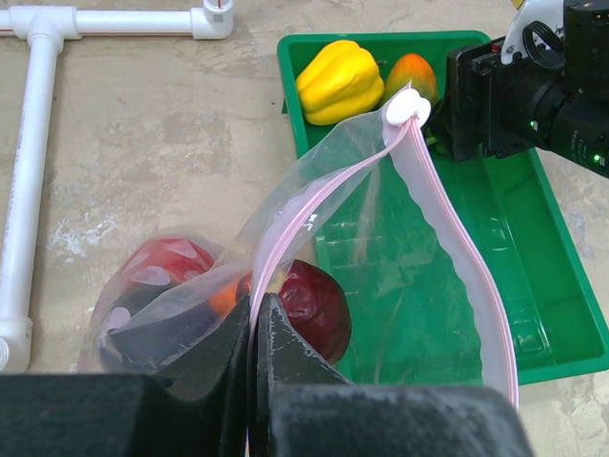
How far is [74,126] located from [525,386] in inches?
20.79

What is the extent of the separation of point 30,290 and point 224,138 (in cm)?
24.1

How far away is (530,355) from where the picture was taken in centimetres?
40.8

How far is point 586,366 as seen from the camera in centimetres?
35.6

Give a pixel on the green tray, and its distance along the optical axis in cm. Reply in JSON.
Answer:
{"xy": [558, 287], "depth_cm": 40.3}

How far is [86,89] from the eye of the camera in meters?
0.440

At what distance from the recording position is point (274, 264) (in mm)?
135

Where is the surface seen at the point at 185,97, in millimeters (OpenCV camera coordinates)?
(-136, -148, 457)

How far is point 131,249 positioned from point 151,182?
74 mm

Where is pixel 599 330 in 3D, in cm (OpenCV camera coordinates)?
(25.7, 8.9, 36.6)

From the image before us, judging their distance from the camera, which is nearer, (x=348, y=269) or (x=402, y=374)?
(x=402, y=374)

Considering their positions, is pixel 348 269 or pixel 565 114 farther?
pixel 348 269

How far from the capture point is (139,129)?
43.3cm

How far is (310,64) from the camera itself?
430 millimetres

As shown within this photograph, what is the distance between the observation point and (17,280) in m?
0.336

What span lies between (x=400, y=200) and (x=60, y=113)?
377 millimetres

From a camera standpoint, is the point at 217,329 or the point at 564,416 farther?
the point at 564,416

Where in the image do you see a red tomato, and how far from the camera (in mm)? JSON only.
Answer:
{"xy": [162, 262], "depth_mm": 289}

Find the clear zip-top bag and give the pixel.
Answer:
(320, 204)

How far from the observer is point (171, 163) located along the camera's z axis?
426 millimetres
